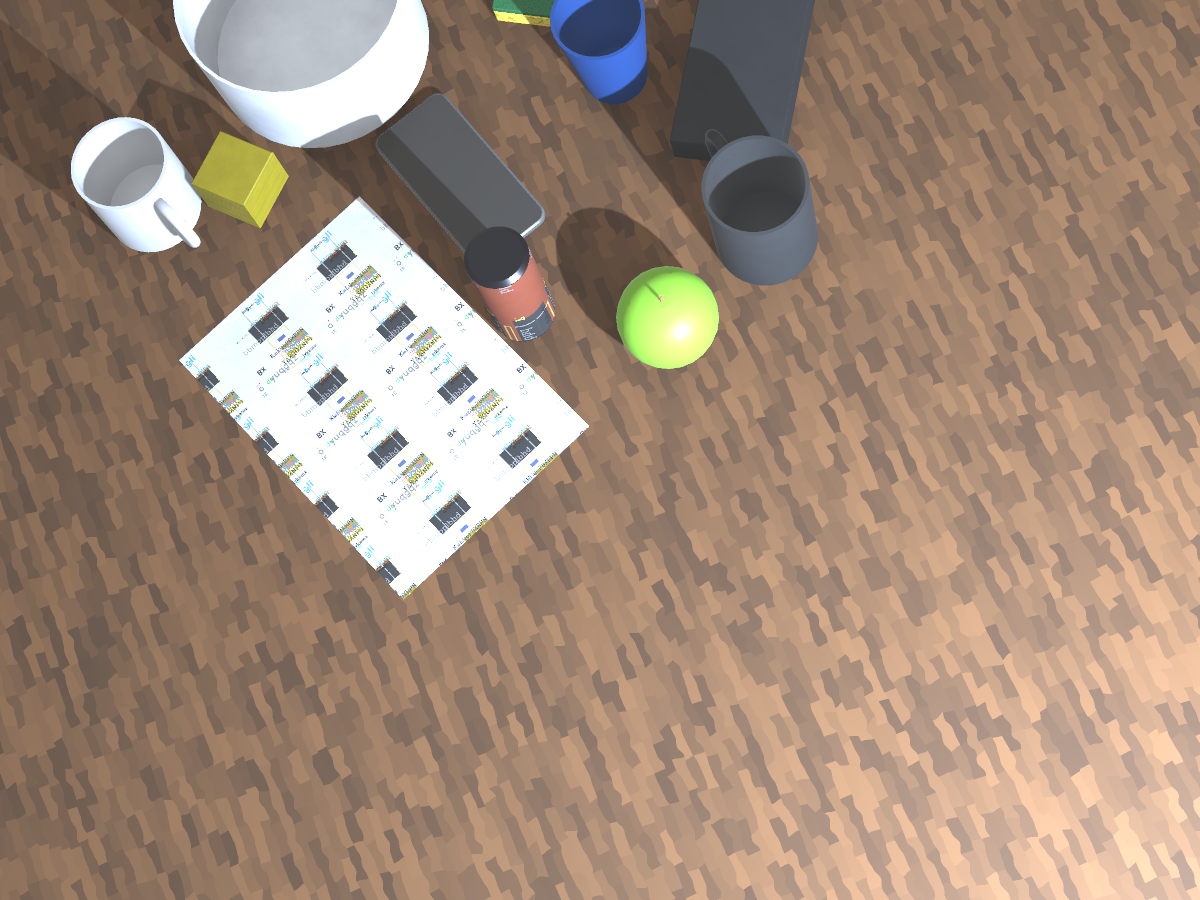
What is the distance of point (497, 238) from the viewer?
6.594ft

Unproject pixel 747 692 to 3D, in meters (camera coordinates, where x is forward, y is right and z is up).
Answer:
(2.009, 0.117, -0.193)

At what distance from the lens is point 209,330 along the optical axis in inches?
85.43

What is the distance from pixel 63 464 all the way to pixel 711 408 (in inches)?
21.87

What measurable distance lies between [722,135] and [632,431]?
261 millimetres

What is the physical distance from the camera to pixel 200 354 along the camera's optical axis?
2.164 metres

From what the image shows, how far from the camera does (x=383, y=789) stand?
79.88 inches

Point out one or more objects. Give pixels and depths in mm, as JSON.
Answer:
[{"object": "mug", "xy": [128, 176], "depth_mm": 2221}, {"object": "block", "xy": [240, 179], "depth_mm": 2149}]

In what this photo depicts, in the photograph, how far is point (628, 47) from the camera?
6.787 ft

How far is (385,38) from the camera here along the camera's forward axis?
210.2cm

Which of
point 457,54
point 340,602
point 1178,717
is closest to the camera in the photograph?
point 1178,717

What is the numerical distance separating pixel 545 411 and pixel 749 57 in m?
0.346

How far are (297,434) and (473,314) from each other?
0.180m

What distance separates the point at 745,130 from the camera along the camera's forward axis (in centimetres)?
211.4

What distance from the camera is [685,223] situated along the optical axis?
213.5cm

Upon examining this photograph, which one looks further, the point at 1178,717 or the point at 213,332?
the point at 213,332

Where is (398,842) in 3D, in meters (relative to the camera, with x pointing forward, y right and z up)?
(2.014, -0.161, -0.313)
